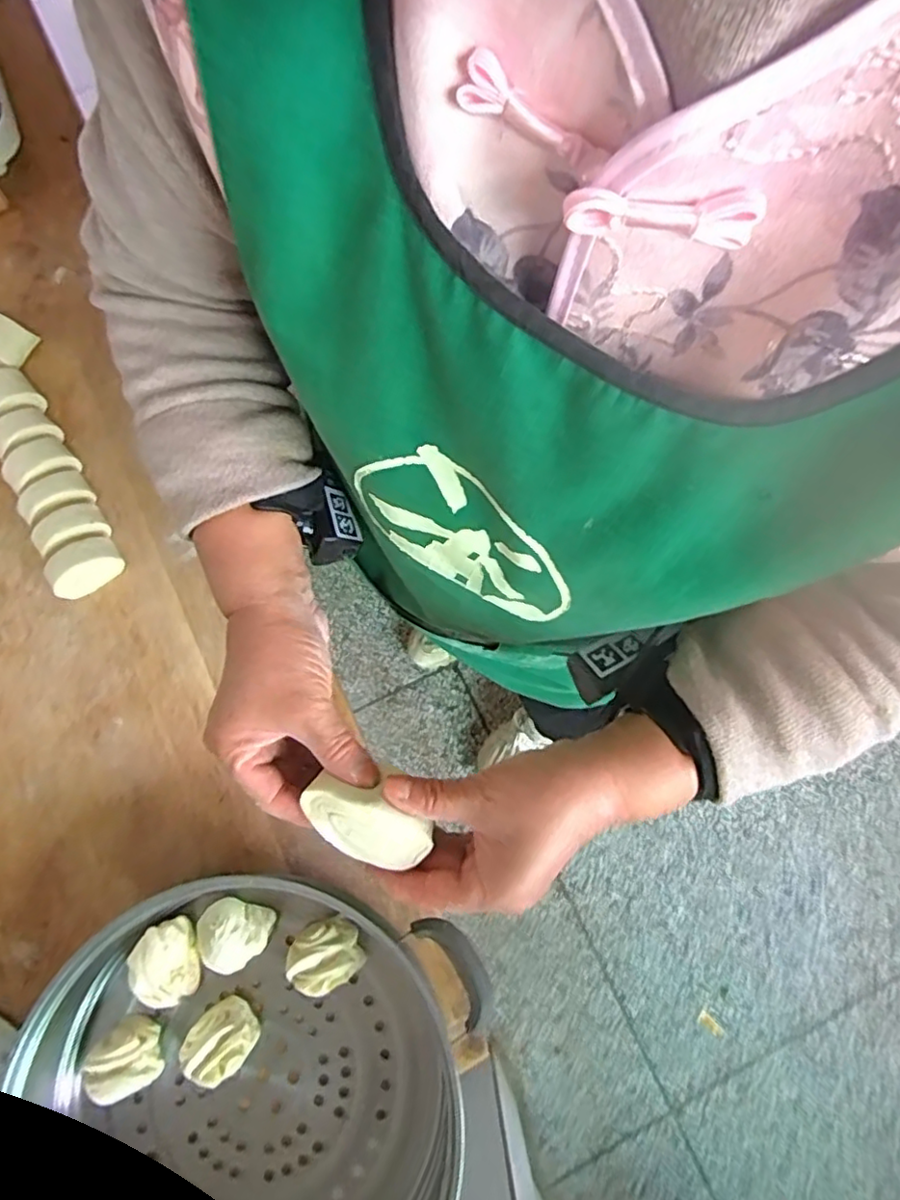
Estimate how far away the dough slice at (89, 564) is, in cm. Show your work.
Endpoints: (49, 586), (117, 547)
Physical span ≈ 7.1 cm
Span in the image = √((117 − 49)² + (586 − 547)²) = 78 px
Focal length ≈ 630 px
Distance from the camera = focal length × physical span / span in the image = 630 × 7.1 / 78 = 57.3 cm
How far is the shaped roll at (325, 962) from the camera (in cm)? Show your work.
Endpoints: (286, 978), (359, 933)
Physical span ≈ 6.8 cm
Span in the image = √((359 − 286)² + (978 − 933)²) = 86 px
Distance from the camera = focal length × physical span / span in the image = 630 × 6.8 / 86 = 49.8 cm
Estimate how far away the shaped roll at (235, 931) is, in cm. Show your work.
Endpoints: (195, 924), (275, 924)
Physical span ≈ 6.4 cm
Span in the image = 275 − 195 = 80 px
Distance from the camera = focal length × physical span / span in the image = 630 × 6.4 / 80 = 50.4 cm
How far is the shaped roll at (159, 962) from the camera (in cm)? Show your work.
Endpoints: (165, 920), (165, 1009)
Physical span ≈ 7.1 cm
Span in the image = 1009 − 920 = 89 px
Distance from the camera = focal length × physical span / span in the image = 630 × 7.1 / 89 = 50.3 cm
